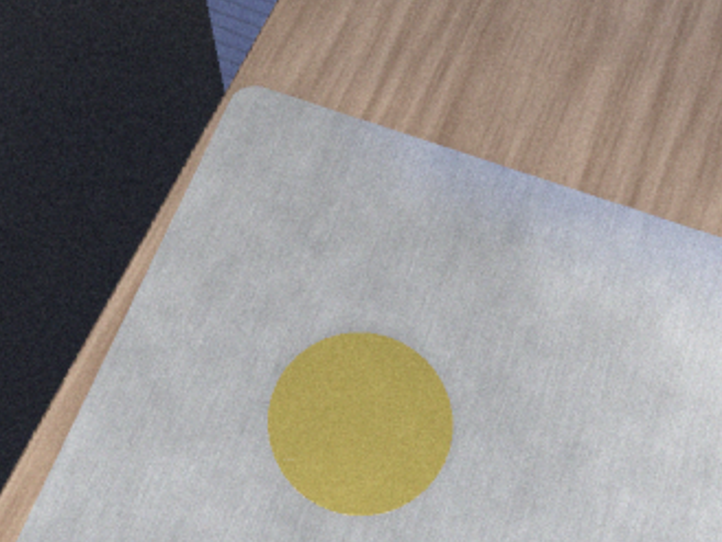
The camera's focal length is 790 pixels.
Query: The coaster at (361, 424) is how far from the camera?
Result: ~38.0 centimeters
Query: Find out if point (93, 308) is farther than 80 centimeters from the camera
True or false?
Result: True
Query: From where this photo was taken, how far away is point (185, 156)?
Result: ~130.1 centimeters
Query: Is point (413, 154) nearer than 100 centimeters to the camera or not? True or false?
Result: True
